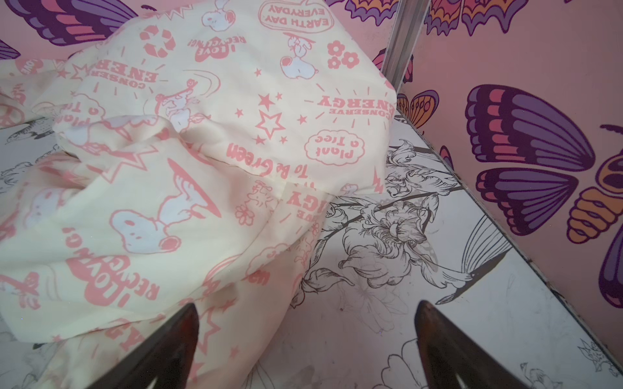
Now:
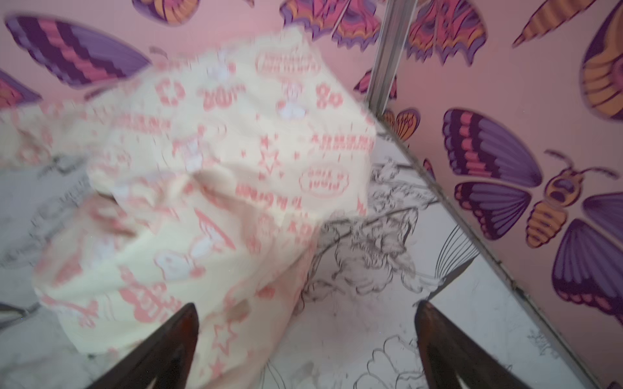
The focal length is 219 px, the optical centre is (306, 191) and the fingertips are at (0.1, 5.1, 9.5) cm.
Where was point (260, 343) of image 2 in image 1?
[248, 340]
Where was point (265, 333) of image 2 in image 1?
[256, 328]
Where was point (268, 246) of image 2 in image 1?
[263, 219]
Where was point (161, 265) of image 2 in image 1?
[121, 230]
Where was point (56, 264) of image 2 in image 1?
out of view
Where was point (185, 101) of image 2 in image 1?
[174, 52]
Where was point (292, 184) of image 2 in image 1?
[296, 150]
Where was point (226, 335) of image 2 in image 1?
[204, 327]
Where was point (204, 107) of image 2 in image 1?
[196, 59]
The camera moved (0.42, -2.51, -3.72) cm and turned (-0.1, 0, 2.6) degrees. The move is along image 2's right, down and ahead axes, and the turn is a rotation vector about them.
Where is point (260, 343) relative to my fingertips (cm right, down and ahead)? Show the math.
Match in image 1: (248, 340)
Lens distortion: small
With the camera's turn undone = (248, 340) rotated by (0.1, 0, -2.6) degrees = (255, 342)
Disparity in x = 255 - 260 = -5 px, too small to triangulate
Estimated depth ≈ 17.3 cm
Right of the camera ≈ -3.6 cm
Down from the camera ≈ 11.3 cm
From the fingertips = (right, down, depth) - fingertips = (-3.6, 11.3, 17.3) - (0.1, 5.1, 9.5) = (-3.7, 6.2, 7.8) cm
Would closing now pinch that exact spot? no
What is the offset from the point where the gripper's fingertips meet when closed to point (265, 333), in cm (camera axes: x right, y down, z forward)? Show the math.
Match in image 1: (256, 328)
Lens distortion: small
With the camera's turn undone = (256, 328) rotated by (0.1, 0, -2.6) degrees = (262, 330)
Disparity in x = 262 - 265 = -3 px, too small to triangulate
Estimated depth ≈ 18.1 cm
Right of the camera ≈ -3.4 cm
Down from the camera ≈ 11.0 cm
From the fingertips = (right, down, depth) - fingertips = (-3.4, 11.0, 18.1) - (0.1, 5.1, 9.5) = (-3.5, 5.9, 8.6) cm
Would closing now pinch that exact spot? no
